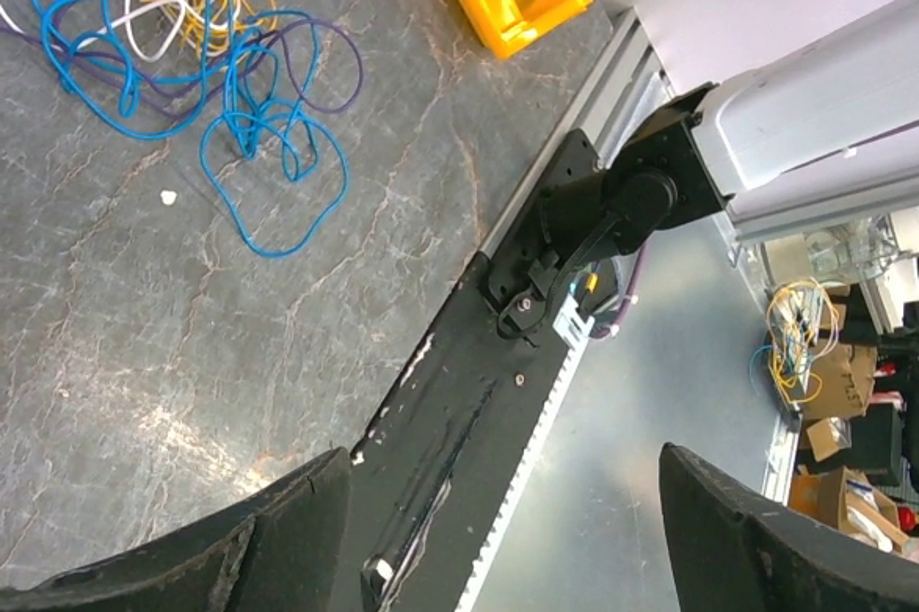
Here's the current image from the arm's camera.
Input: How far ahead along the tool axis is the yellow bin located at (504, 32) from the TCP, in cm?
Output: 36.7
